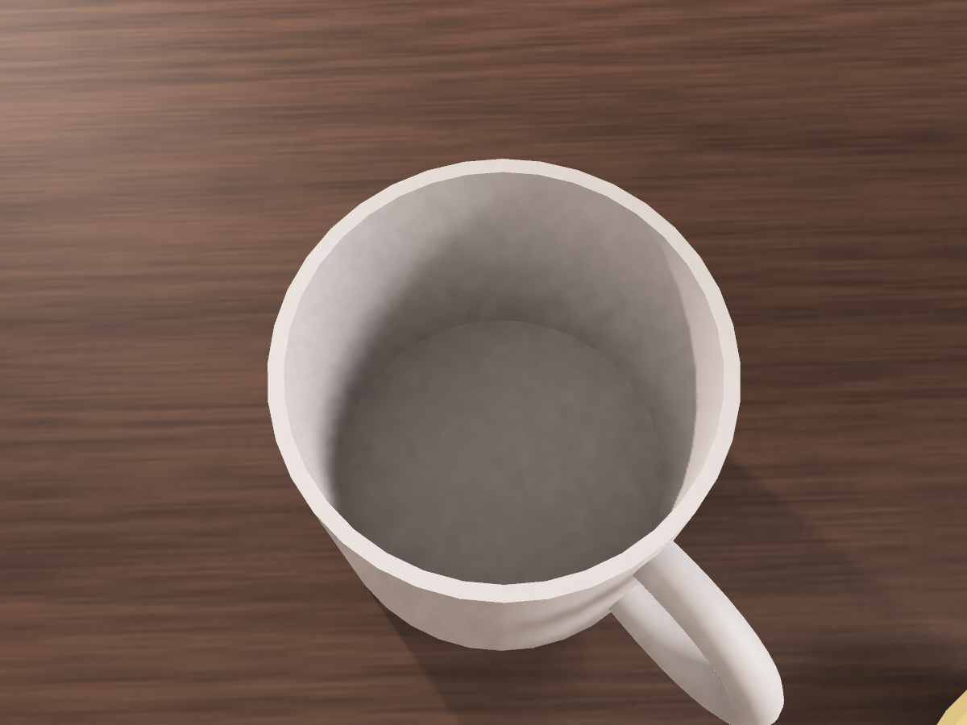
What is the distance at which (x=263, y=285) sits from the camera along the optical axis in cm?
28.6

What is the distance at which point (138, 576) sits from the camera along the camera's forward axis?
25.8 cm

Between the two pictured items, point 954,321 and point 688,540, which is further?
point 954,321

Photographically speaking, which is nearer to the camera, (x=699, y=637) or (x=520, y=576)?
(x=699, y=637)

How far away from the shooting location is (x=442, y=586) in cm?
18.0

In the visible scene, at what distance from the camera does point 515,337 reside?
27.6cm

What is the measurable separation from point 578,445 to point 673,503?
41 mm

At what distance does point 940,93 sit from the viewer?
1.004 feet

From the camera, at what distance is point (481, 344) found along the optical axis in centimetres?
27.5

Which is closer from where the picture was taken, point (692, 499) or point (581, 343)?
point (692, 499)

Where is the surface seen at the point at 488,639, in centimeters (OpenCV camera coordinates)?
(0.1, 6.0, 23.1)

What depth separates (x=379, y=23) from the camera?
0.317 m

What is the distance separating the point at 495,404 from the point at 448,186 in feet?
0.246

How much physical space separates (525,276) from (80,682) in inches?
5.59

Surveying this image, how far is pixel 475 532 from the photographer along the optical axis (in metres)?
0.257

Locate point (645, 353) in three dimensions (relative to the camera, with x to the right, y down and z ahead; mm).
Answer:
(38, -2, 248)

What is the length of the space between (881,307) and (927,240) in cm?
2.5
